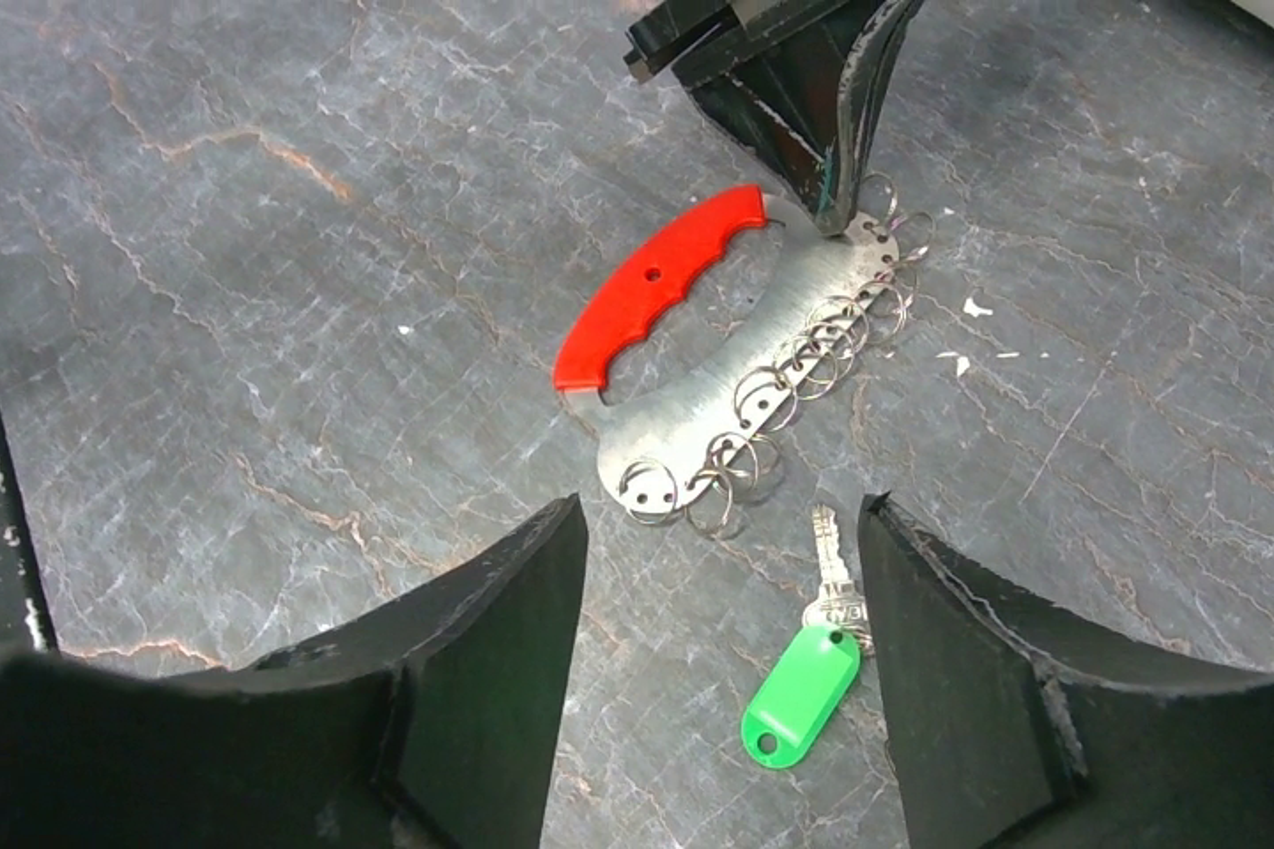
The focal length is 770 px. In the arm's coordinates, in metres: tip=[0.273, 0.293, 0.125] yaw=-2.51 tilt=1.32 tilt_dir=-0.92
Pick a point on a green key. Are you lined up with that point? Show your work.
Green key: pixel (807, 681)
Going straight down, the gripper lands at: (750, 620)
Error right in the picture ≈ 0.018 m
Error up in the picture ≈ -0.019 m
Picture right, in the arm's axes = (cos(yaw), sin(yaw)) = (cos(-2.51), sin(-2.51)) = (-0.807, -0.590)
Picture up, in the arm's axes = (-sin(yaw), cos(yaw)) = (0.590, -0.807)
Move = error right · picture right + error up · picture up = 0.018 · (-0.807, -0.590) + (-0.019) · (0.590, -0.807) = (-0.026, 0.005) m
New position = tip + move = (0.273, 0.293) + (-0.026, 0.005) = (0.247, 0.298) m
Length of the move = √((-0.026)² + 0.005²) = 0.026 m
Lined up (within 0.02 m)? 0.026 ≥ 0.02, so no
